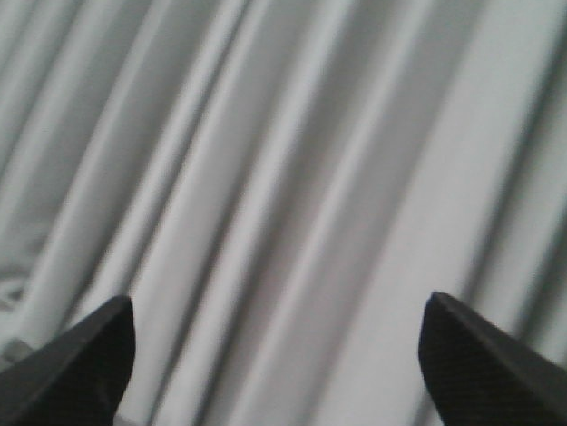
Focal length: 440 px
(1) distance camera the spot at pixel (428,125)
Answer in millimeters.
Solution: 632 millimeters
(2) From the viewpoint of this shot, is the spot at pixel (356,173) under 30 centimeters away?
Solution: Nope
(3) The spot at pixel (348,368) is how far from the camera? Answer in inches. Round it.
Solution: 25 inches
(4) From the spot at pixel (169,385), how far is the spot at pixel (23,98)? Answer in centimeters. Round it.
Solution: 54 centimeters
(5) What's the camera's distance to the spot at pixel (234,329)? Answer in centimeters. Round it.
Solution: 69 centimeters
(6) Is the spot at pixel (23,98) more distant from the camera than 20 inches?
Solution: Yep
